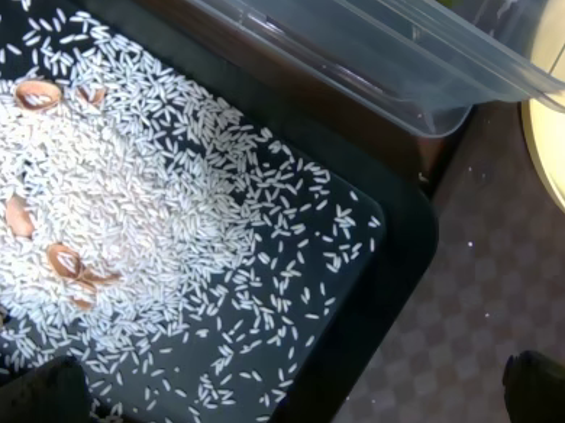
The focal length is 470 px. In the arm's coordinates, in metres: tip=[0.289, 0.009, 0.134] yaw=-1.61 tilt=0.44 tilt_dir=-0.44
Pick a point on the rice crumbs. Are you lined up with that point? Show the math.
Rice crumbs: pixel (103, 226)
Spot straight below the gripper: (240, 265)
Gap right in the image ≈ -0.065 m
Gap up in the image ≈ 0.019 m
Image right, in the arm's axes = (cos(yaw), sin(yaw)) = (cos(-1.61), sin(-1.61)) = (-0.039, -0.999)
Image up, in the arm's axes = (-sin(yaw), cos(yaw)) = (0.999, -0.039)
Move = gap right * image right + gap up * image up = -0.065 * (-0.039, -0.999) + 0.019 * (0.999, -0.039) = (0.022, 0.064) m
New position = tip + move = (0.289, 0.009) + (0.022, 0.064) = (0.311, 0.073) m
Distance to move = sqrt(0.022^2 + 0.064^2) = 0.068 m
Lined up (within 0.02 m)? 0.068 >= 0.02, so no
